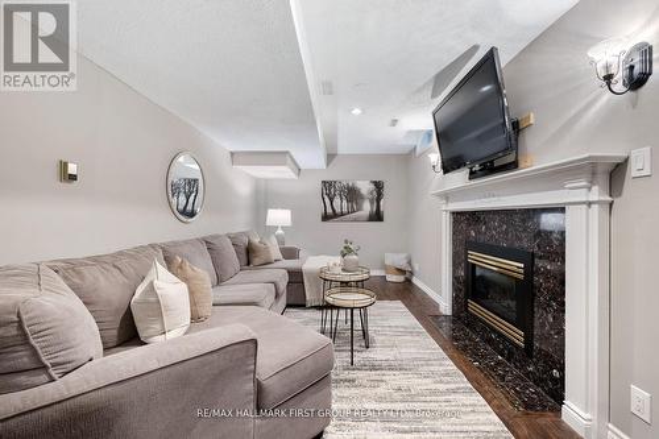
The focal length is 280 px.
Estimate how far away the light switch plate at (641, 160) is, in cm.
129.8
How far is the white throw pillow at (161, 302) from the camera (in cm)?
137.2
